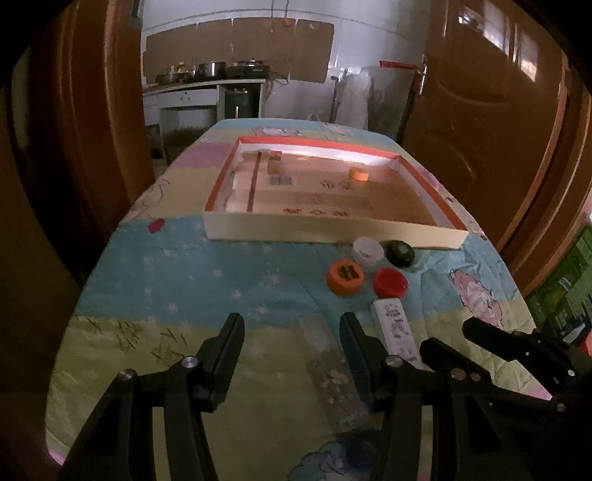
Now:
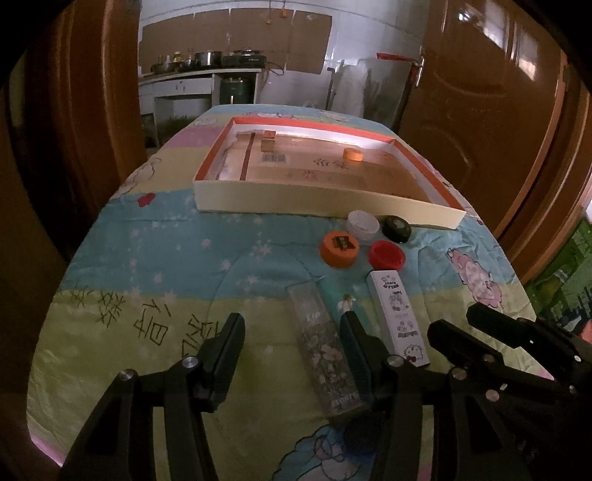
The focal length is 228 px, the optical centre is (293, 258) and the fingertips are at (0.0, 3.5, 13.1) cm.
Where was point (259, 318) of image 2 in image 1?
[270, 346]
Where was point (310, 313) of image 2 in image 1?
[318, 341]
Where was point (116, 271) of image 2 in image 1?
[131, 298]
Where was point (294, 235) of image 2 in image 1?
[302, 264]
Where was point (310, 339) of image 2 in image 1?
[320, 365]
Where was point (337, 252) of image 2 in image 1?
[342, 282]
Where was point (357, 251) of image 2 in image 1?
[362, 278]
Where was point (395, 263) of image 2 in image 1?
[398, 291]
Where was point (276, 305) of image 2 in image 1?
[286, 333]
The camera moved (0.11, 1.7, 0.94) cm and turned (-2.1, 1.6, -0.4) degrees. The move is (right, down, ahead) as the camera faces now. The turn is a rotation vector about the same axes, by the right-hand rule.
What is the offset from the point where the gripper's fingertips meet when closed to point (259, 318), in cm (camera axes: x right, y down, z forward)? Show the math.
Match in image 1: (270, 346)
Lens distortion: too large to triangulate
Depth by eye ≈ 13.8 cm
Right of the camera = (x − centre x) × depth ÷ focal length = (259 − 293) × 13.8 ÷ 228 = -2.1 cm
Down from the camera = (y − centre y) × depth ÷ focal length = (318 − 258) × 13.8 ÷ 228 = 3.6 cm
Offset = (right, down, depth) − fingertips = (-2.1, 3.6, 13.8) − (0.0, 3.5, 13.1) = (-2.1, 0.1, 0.7) cm
Would closing now pinch that exact spot? maybe
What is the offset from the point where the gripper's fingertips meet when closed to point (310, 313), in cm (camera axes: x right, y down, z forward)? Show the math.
Match in image 1: (318, 341)
Lens distortion: too large to triangulate
Depth by eye ≈ 13.5 cm
Right of the camera = (x − centre x) × depth ÷ focal length = (310 − 293) × 13.5 ÷ 228 = 1.0 cm
Down from the camera = (y − centre y) × depth ÷ focal length = (313 − 258) × 13.5 ÷ 228 = 3.3 cm
Offset = (right, down, depth) − fingertips = (1.0, 3.3, 13.5) − (0.0, 3.5, 13.1) = (1.0, -0.2, 0.4) cm
Would closing now pinch that exact spot? yes
